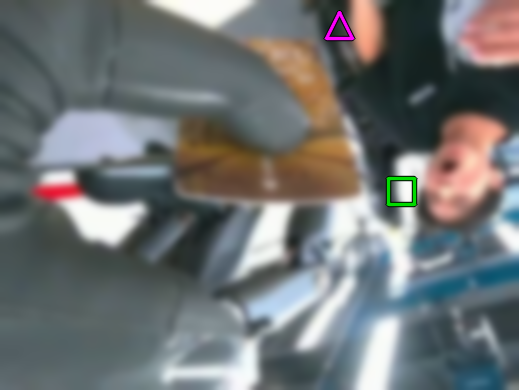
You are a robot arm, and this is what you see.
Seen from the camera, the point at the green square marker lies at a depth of 1.92m.
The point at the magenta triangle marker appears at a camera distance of 2.10m.
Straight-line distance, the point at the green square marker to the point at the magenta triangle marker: 1.01m.
